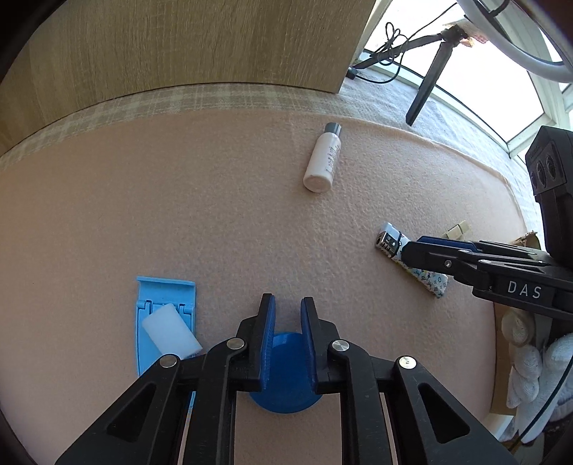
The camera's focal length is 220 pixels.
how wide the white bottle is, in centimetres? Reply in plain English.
I'd say 2.1 cm.
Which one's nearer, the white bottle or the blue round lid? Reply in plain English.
The blue round lid is nearer the lens.
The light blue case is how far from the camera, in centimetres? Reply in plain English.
Looks like 10.8 cm.
